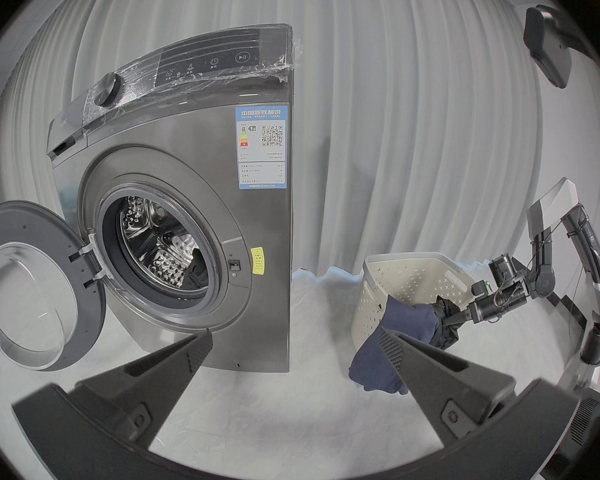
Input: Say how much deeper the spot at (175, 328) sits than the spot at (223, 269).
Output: 8.1 cm.
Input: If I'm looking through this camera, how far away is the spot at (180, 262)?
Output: 59.3 cm.
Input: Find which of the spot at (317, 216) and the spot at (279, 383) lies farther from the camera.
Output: The spot at (317, 216).
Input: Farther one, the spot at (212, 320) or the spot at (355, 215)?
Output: The spot at (355, 215).
